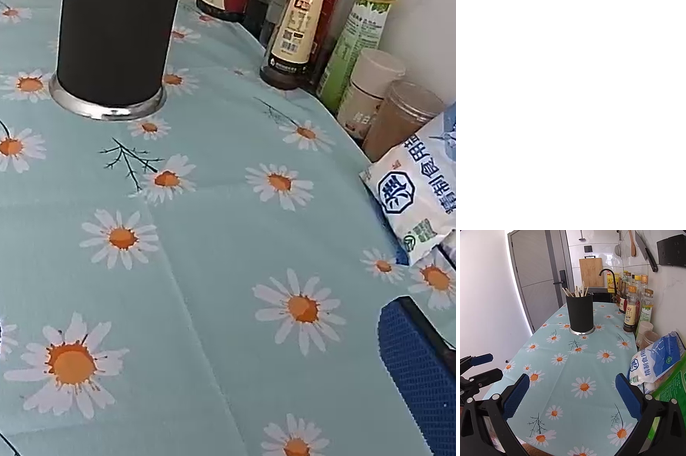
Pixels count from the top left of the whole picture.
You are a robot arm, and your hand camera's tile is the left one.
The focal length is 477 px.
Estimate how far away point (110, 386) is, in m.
0.238
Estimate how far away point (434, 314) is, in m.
0.320
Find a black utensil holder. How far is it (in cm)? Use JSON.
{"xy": [115, 24], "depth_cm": 38.8}
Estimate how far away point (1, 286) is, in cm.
27.2
